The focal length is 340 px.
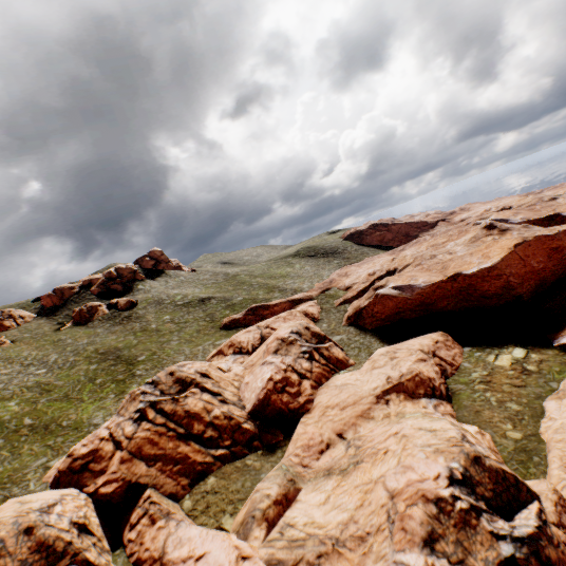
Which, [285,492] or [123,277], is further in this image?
[123,277]

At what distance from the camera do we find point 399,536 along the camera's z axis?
18.3 metres

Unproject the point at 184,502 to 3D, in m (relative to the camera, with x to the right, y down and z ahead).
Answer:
(-7.95, 17.80, 28.54)

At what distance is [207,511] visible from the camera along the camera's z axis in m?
27.3

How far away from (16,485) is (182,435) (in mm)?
16159

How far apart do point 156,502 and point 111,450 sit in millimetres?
6643

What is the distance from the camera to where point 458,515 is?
1748 cm

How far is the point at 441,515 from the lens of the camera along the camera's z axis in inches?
698

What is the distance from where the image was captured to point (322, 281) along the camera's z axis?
72.7 m

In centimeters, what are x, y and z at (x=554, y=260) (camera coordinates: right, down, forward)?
(3932, -324, 4706)

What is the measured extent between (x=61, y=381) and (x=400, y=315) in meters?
49.9

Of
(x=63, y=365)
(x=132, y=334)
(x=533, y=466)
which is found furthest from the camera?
(x=132, y=334)

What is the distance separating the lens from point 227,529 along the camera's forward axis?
2556 cm

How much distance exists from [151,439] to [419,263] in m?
46.1

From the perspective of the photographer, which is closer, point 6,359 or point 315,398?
point 315,398

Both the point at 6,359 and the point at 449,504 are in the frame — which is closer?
the point at 449,504

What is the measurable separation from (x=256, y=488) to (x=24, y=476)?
23.7m

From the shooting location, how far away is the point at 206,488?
96.0ft

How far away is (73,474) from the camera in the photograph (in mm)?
29394

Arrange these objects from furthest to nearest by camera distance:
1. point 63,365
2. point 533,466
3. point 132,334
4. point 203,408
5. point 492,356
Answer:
point 132,334, point 63,365, point 492,356, point 203,408, point 533,466

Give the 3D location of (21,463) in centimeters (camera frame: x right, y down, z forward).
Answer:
(-2599, 1795, 3559)

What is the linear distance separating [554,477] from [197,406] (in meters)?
29.0

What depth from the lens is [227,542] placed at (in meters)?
22.6
